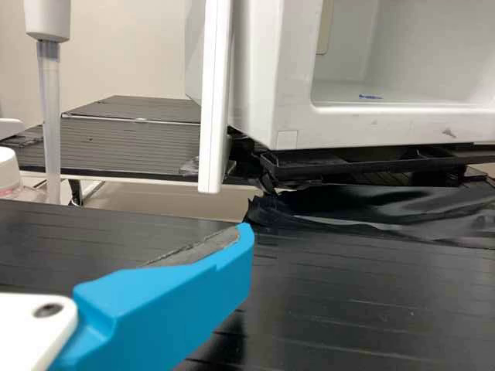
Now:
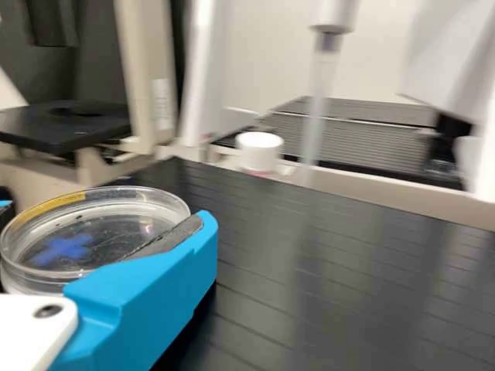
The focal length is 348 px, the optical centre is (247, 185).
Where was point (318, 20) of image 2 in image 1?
[27, 27]
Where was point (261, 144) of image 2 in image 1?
out of view
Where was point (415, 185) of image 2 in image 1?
[171, 184]
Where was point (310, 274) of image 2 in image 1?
out of view
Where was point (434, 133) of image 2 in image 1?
hidden
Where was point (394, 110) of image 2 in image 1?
[194, 108]
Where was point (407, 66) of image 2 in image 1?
[187, 66]
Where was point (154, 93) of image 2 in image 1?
out of view
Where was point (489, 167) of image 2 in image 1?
[204, 165]
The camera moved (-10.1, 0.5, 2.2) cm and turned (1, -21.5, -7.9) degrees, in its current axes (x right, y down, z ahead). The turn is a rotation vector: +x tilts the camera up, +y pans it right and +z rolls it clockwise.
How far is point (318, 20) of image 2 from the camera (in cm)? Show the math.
In image 1: (27, 27)
Lens distortion: small
With the camera's turn undone = (27, 27) rotated by (-1, 21.5, 7.9) degrees = (200, 38)
Shift in x = 200 - 318 = -118 px
Pixels from centre = 200 - 247 = -47 px
Depth = (focal length · move right - pixels from centre · move ahead) / shift = (348 · (-10.1) - (-47) · 2.2) / (-118) = (-3514.8 - (-103.4)) / (-118) = -3411.4 / (-118) = 28.9 cm
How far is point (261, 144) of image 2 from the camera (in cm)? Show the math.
In image 1: out of view, so can't triangulate
Estimated depth ≈ 32.3 cm
